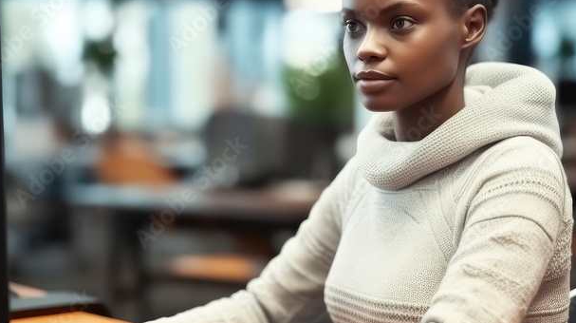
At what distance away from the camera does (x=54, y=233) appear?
22.9ft

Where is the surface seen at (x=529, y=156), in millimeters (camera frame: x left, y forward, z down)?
(-304, 1139, -7)

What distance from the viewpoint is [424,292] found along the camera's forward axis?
117 cm

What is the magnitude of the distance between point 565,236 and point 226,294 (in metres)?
3.41

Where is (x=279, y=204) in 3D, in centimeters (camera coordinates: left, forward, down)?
(4, 436, 21)

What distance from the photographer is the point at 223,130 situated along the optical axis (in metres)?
4.96

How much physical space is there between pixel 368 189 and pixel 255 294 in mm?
295

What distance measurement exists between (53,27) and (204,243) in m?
2.95

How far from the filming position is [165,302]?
5703mm

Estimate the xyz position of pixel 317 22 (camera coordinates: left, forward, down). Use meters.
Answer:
(-0.31, 9.56, -1.47)

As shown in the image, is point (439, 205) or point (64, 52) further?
point (64, 52)

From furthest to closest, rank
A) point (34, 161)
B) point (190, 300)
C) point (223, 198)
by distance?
point (34, 161) → point (190, 300) → point (223, 198)

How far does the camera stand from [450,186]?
1.20m

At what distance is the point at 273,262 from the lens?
1553 mm

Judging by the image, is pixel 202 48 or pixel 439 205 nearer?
pixel 439 205

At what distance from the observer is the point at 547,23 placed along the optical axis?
7.46 metres

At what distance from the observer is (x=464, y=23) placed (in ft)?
4.08

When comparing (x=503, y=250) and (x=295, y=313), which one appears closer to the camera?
(x=503, y=250)

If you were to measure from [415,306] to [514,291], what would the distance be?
0.17 meters

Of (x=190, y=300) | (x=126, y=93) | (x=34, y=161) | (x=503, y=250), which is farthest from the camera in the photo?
(x=126, y=93)

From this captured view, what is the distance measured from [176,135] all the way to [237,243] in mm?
4357

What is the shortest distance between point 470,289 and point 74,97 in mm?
7392

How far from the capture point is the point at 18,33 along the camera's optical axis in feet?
25.8
